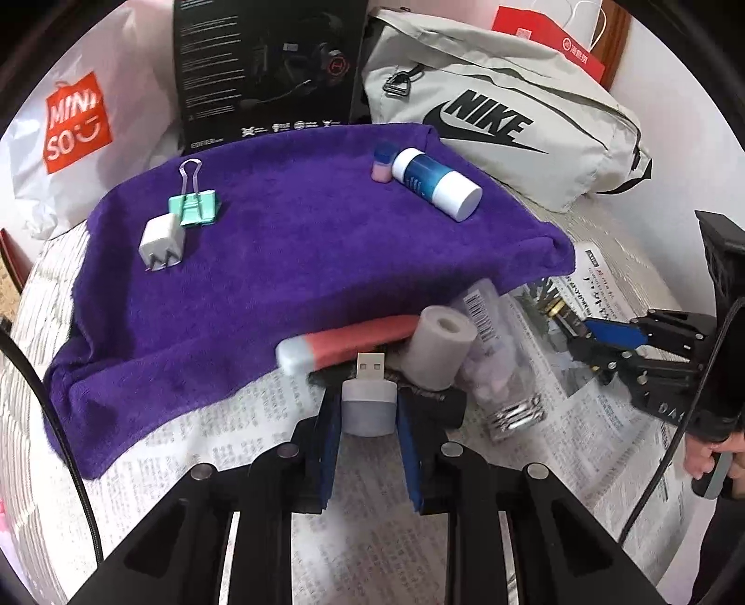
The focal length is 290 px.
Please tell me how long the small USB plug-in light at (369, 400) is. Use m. 0.036 metres
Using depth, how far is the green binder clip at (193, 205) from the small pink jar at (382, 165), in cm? 15.8 centimetres
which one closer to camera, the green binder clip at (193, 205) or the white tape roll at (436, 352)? the white tape roll
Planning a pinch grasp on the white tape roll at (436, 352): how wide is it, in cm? 2.6 centimetres
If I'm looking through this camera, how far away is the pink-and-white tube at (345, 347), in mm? 126 millimetres
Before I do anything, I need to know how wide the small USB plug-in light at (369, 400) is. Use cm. 2.2 centimetres
